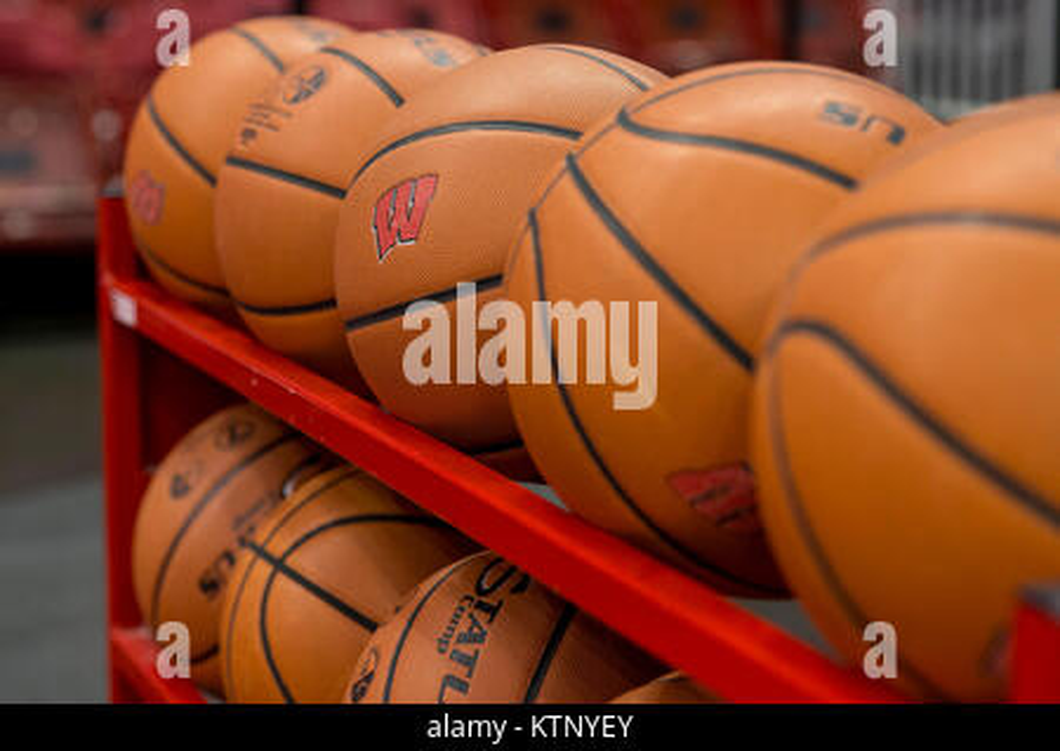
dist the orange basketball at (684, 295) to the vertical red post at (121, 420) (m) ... 0.97
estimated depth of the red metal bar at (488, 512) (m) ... 1.11
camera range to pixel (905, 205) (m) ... 0.86
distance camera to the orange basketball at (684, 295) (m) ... 0.98
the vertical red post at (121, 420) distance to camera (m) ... 1.84
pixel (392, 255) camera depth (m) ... 1.21
